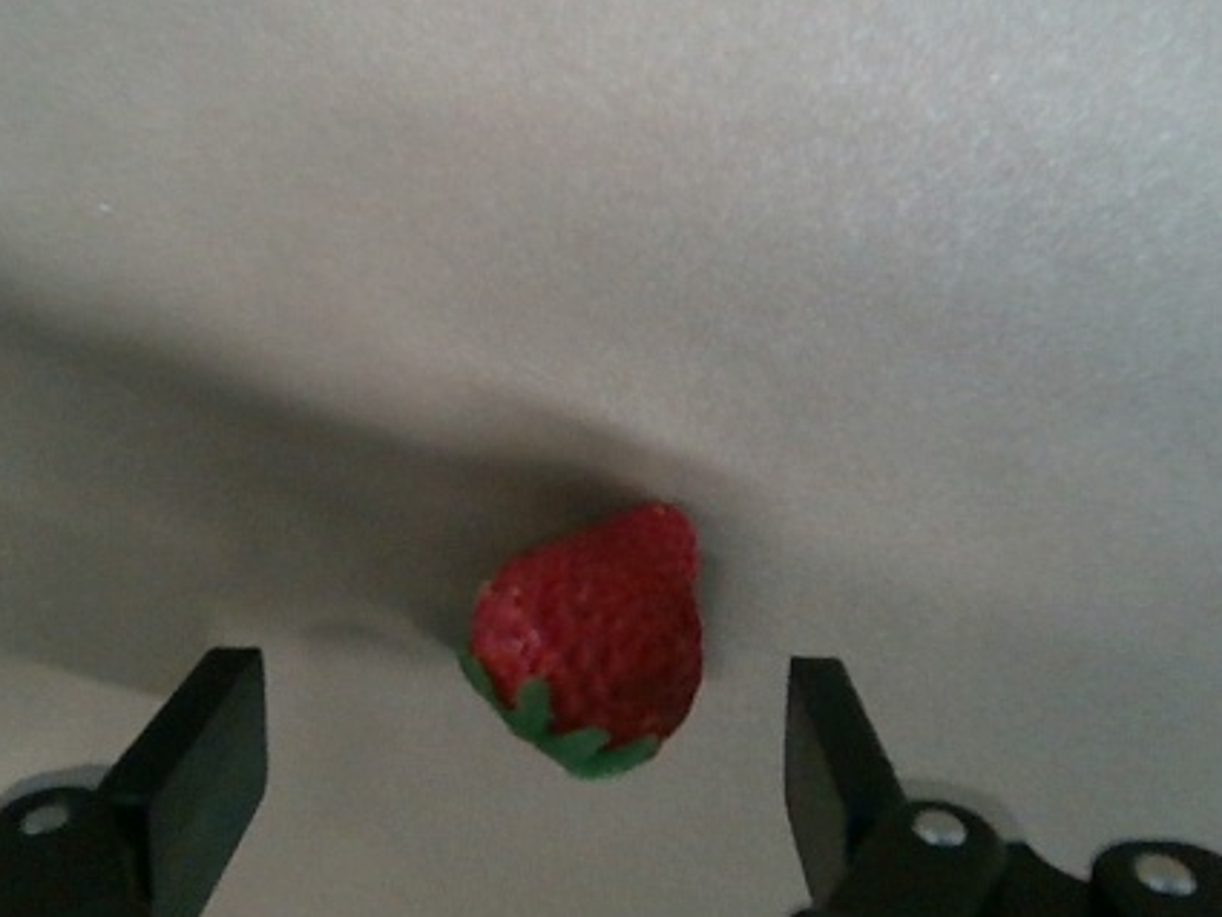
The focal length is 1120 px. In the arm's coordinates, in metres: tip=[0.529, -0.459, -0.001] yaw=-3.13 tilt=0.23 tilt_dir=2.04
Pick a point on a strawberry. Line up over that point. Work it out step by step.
Strawberry: at (582, 656)
Spot straight below the gripper: (524, 718)
Gap right in the image ≈ 0.007 m
Gap up in the image ≈ 0.026 m
Image right, in the arm's axes = (cos(yaw), sin(yaw)) = (cos(-3.13), sin(-3.13)) = (-1.000, -0.012)
Image up, in the arm's axes = (-sin(yaw), cos(yaw)) = (0.012, -1.000)
Move = gap right * image right + gap up * image up = 0.007 * (-1.000, -0.012) + 0.026 * (0.012, -1.000) = (-0.007, -0.026) m
Goal = tip + move = (0.529, -0.459) + (-0.007, -0.026) = (0.522, -0.485) m
Distance to move = sqrt((-0.007)^2 + (-0.026)^2) = 0.027 m
Lined up before the move (within 0.02 m)? 0.027 >= 0.02, so no
